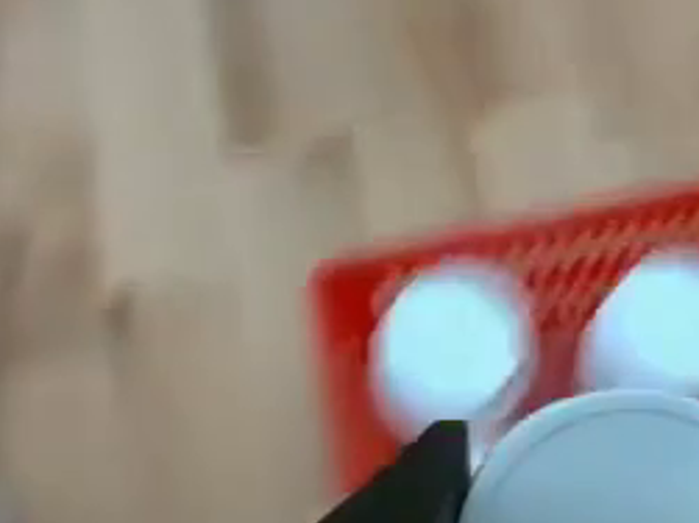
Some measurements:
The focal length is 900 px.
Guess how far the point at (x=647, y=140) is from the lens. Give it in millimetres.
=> 319 millimetres.
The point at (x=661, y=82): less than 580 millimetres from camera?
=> Yep.
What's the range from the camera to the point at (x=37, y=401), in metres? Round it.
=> 0.32 metres.
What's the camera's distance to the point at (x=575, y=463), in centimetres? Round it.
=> 9 centimetres.
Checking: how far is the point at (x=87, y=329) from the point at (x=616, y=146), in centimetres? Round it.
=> 19 centimetres.
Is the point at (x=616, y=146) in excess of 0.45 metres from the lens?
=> Nope.
